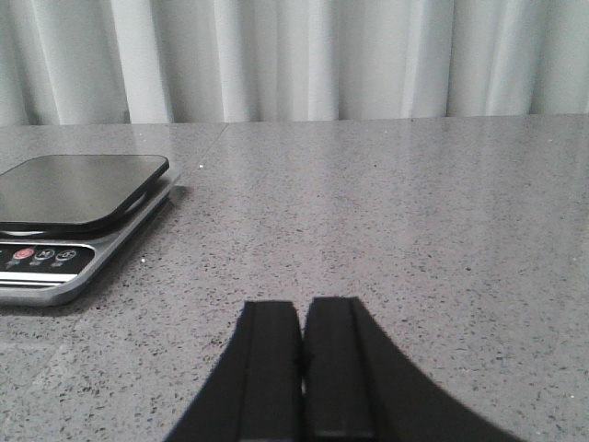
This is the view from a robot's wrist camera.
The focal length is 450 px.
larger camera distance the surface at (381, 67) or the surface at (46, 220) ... the surface at (381, 67)
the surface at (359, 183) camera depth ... 17.6 inches
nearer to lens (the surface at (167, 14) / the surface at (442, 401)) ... the surface at (442, 401)
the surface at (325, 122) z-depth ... 26.6 inches
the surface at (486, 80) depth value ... 26.5 inches
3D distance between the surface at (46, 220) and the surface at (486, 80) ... 24.2 inches
